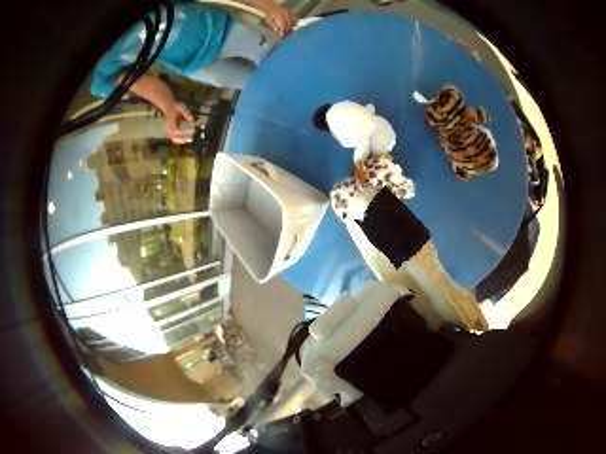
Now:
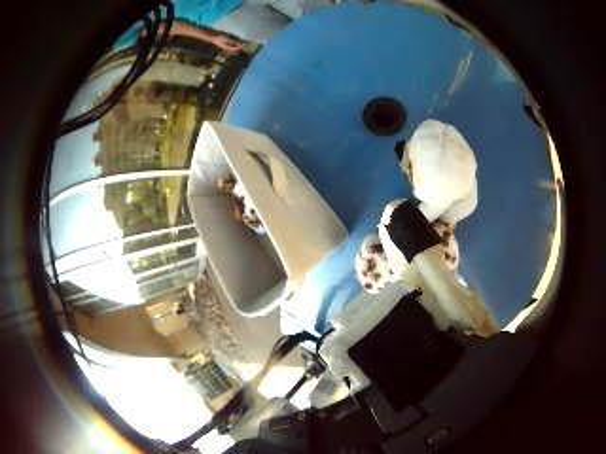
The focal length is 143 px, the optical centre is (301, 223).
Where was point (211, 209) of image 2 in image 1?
[230, 218]
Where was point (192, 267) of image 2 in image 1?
[217, 308]
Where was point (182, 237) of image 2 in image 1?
[202, 279]
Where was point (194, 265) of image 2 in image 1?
[218, 306]
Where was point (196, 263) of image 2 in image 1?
[220, 304]
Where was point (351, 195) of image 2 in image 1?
[323, 173]
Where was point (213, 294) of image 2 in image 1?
[242, 332]
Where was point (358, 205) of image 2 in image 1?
[329, 177]
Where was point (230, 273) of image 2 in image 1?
[251, 256]
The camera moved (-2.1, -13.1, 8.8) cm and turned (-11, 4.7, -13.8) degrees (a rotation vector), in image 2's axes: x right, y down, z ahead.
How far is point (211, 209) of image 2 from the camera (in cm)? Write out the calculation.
In image 1: (230, 218)
Lens distortion: too large to triangulate
Estimated depth ≈ 35.7 cm
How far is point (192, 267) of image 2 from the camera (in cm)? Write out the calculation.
In image 1: (217, 308)
Lens distortion: too large to triangulate
Estimated depth ≈ 303.9 cm
